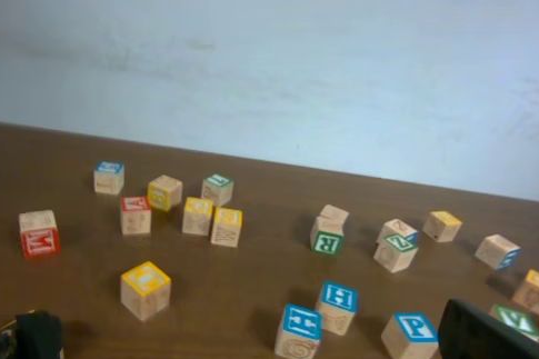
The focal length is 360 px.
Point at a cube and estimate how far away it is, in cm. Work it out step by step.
Location: (299, 333)
Edge pixels: (278, 328), (320, 340)
Apparent size = √((320 - 278)² + (340 - 328)²) = 44 px
Real size ≈ 3.3 cm
Distance = focal length · real size / apparent size = 360 · 3.3 / 44 = 27.0 cm
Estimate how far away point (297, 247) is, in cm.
42.7
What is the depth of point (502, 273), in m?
0.451
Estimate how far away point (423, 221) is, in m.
0.537
